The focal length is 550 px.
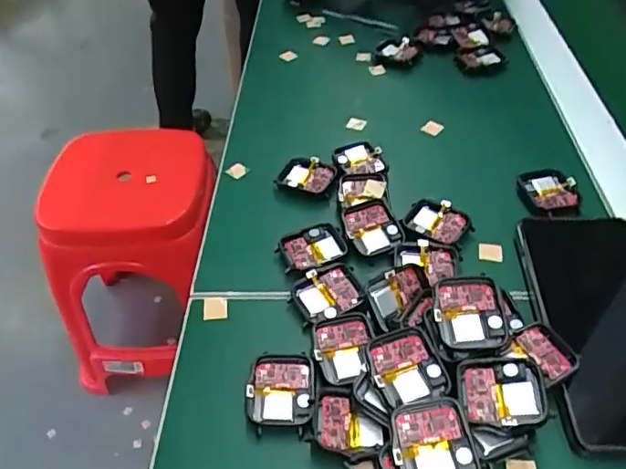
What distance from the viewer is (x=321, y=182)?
1.427ft

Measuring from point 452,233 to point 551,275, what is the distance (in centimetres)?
7.1

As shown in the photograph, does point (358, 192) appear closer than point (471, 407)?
No

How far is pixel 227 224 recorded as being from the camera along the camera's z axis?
0.45 meters

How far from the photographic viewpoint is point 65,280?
3.019 feet

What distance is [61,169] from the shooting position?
1.25 m

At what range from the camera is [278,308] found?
0.36m

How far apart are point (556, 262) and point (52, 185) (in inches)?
48.76

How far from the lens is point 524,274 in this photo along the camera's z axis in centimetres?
36.2

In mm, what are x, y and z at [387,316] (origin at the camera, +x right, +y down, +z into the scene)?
(46, 50, 339)

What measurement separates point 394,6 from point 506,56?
219 mm

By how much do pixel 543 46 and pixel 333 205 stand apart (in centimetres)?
31.8

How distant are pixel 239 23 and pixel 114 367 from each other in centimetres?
84.4

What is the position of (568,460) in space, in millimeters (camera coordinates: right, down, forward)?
(131, 116, 283)

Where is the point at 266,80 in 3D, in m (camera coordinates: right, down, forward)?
(-0.061, -0.202, 0.723)

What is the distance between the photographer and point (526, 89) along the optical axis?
0.57 m

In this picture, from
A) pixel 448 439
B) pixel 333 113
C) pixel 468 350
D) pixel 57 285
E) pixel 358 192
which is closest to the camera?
pixel 448 439

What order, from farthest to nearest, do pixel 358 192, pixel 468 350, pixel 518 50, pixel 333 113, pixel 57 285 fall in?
pixel 57 285
pixel 333 113
pixel 518 50
pixel 358 192
pixel 468 350

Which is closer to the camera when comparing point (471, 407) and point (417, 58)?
point (471, 407)

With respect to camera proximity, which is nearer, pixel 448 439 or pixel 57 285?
pixel 448 439

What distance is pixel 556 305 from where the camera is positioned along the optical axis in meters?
0.38

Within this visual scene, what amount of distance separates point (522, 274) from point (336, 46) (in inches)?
14.76

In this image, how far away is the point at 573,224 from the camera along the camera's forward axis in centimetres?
37.9
